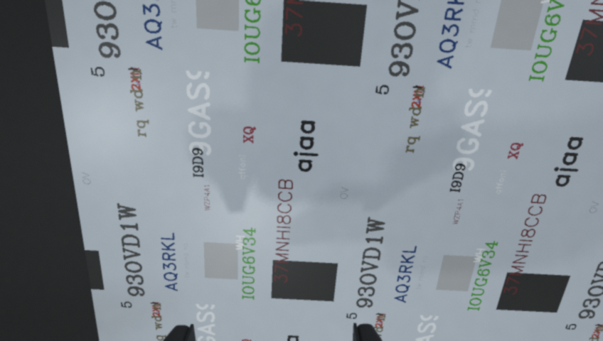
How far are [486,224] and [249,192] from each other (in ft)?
0.343

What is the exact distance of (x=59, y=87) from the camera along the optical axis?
0.462ft

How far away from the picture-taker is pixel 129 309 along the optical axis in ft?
0.580

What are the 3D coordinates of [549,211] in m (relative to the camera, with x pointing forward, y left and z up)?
(0.159, -0.108, -0.018)

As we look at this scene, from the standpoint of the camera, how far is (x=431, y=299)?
0.574 feet

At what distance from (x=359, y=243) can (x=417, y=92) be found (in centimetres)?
6.9

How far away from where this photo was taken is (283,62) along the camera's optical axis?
13.8 centimetres

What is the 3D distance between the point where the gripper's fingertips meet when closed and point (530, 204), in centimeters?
12.1

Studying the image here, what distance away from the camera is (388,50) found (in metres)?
0.136

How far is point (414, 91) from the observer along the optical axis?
0.464 feet

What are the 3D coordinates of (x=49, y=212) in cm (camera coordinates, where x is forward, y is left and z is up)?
(15.9, 11.0, -1.8)

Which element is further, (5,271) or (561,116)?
(5,271)

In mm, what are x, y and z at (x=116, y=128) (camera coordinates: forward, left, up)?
(146, 74, 17)

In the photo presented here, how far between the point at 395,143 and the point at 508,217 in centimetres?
6.2

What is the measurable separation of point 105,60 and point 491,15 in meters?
0.143

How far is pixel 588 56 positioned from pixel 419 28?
0.214 ft

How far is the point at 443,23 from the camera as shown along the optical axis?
0.437ft

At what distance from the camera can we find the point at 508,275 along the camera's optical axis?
17.0cm

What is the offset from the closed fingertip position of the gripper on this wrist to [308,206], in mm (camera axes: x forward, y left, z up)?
(42, -12, 38)

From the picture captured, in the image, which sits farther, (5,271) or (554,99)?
(5,271)

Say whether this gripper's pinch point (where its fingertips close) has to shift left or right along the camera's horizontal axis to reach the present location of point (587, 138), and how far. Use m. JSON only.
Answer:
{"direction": "right", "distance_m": 0.124}

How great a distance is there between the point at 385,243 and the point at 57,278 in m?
0.153

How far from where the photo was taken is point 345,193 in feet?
0.512
